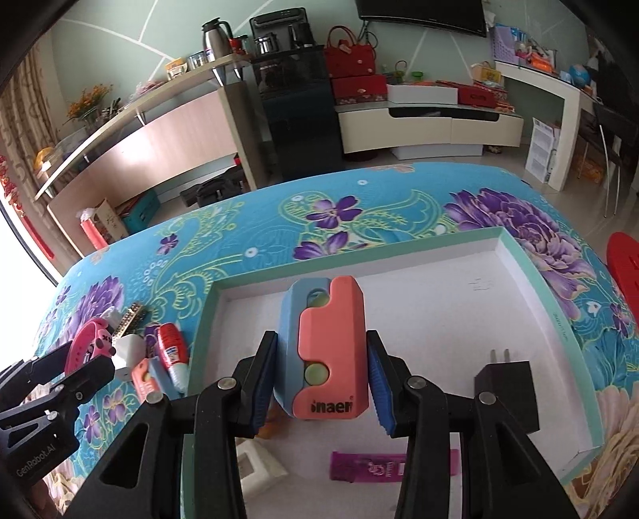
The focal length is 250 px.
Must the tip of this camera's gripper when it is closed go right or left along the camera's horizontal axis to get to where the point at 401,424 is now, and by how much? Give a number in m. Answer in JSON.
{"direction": "right", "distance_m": 0.024}

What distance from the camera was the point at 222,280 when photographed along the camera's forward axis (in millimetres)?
214

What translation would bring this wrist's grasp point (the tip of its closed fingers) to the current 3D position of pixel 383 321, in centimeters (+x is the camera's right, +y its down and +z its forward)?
(5.1, 0.1, 5.9)

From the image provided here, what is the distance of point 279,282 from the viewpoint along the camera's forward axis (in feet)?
0.724

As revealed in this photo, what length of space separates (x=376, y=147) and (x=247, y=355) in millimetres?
1266

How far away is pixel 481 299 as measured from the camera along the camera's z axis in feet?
0.586

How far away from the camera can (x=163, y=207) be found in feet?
4.794

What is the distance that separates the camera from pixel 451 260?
211 mm

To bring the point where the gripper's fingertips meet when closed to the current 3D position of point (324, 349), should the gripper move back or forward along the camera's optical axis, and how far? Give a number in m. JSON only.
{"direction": "back", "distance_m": 0.029}

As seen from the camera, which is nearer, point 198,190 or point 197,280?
point 197,280

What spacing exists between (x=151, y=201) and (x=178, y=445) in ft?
6.141

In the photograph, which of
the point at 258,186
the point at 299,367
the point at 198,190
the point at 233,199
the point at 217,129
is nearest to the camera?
the point at 299,367

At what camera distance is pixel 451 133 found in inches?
42.34

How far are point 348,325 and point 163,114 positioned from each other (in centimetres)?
159.1

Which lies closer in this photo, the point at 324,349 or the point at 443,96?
the point at 324,349

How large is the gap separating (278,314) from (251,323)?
0.026m

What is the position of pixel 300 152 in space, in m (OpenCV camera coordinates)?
(-0.091, -0.609, 1.109)

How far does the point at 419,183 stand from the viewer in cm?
29.9

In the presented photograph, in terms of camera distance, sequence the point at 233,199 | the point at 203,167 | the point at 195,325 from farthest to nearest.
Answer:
the point at 203,167 → the point at 233,199 → the point at 195,325

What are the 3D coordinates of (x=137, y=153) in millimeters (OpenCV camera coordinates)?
(-1098, -734, 1050)

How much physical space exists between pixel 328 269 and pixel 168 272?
216 mm

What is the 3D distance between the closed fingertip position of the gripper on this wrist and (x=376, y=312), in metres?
0.080

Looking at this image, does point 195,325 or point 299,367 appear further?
point 195,325

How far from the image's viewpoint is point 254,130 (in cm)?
109.2

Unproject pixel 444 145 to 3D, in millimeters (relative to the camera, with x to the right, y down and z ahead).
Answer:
(757, -773, 1182)

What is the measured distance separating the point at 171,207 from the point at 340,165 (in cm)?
114.8

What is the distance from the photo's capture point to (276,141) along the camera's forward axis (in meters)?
1.053
